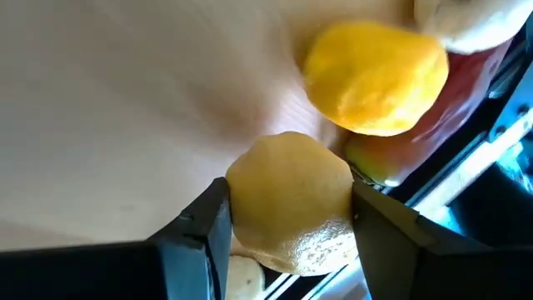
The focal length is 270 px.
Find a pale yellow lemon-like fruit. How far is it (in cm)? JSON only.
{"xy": [286, 200], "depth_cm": 9.0}
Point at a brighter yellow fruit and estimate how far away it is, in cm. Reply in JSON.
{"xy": [376, 75], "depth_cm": 10.2}
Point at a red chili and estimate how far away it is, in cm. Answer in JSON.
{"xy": [466, 92], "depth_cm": 14.7}
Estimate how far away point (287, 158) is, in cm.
9.6
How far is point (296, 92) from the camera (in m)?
0.137
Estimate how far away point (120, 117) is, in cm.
10.7
